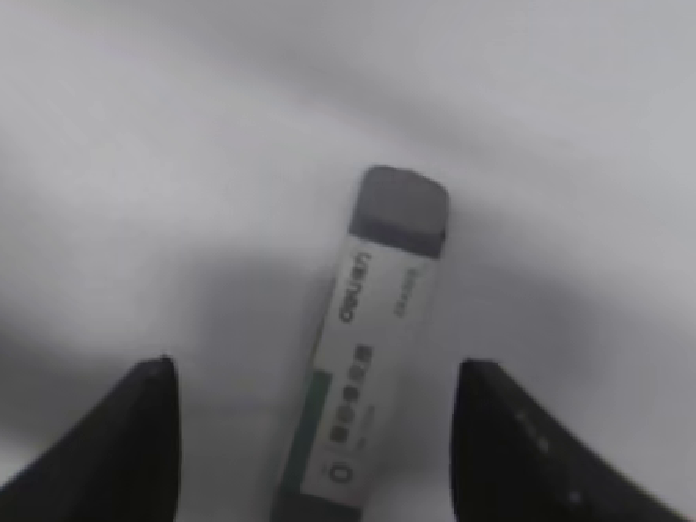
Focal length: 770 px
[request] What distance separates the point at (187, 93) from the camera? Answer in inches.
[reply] 5.5 inches
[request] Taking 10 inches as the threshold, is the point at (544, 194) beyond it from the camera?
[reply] no
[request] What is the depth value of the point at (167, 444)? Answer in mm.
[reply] 110 millimeters
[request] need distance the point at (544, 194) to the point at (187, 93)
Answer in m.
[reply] 0.068 meters
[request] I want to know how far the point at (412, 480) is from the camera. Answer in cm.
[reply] 14.8 centimeters
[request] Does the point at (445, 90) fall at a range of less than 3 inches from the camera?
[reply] no
